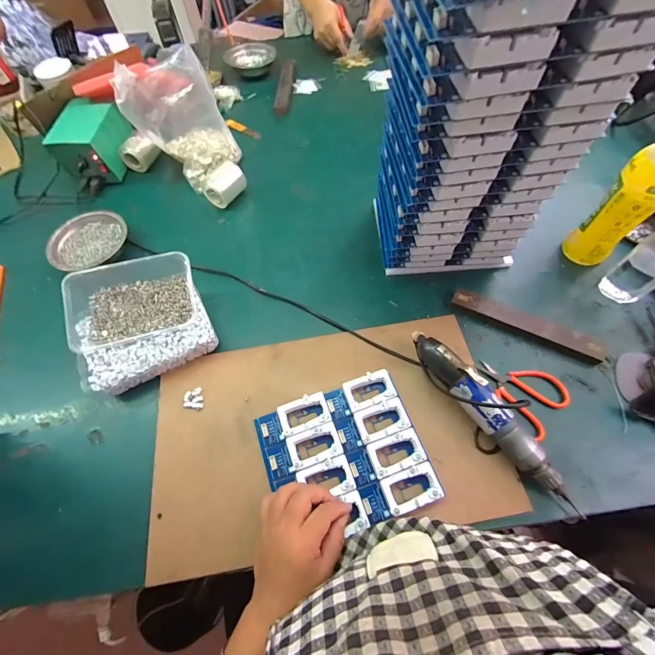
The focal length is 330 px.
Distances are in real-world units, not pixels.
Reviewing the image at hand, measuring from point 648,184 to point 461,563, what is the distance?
46.6 centimetres

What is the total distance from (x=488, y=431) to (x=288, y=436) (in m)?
0.238

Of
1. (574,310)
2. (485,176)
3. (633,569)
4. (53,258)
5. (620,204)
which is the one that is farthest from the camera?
(633,569)

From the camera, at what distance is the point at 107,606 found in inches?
16.28

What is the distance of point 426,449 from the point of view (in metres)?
0.403

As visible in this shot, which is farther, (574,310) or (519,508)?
(574,310)

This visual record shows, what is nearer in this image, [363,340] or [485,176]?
[485,176]

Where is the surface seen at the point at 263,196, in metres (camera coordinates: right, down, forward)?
(-0.122, -0.250, 0.623)

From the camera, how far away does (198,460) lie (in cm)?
41.5

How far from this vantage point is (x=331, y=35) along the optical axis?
793 millimetres

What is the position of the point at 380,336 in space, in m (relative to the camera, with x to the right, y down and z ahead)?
(0.077, 0.013, 0.478)

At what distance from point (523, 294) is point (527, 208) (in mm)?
153

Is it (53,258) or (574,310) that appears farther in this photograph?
(53,258)

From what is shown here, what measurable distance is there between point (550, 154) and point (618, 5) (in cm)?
13.2

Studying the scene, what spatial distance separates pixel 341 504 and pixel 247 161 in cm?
64.6

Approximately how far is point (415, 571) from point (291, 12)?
1230mm

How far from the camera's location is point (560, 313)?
48.5cm

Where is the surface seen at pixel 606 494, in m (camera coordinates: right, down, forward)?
(0.316, 0.189, 0.369)

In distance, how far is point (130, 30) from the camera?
155.8 cm

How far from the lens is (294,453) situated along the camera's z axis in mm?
394

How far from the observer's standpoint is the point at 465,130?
307 millimetres

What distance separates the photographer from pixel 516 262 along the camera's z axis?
0.523 meters

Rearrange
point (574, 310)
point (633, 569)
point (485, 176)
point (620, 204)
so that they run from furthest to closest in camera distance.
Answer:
point (633, 569), point (574, 310), point (620, 204), point (485, 176)
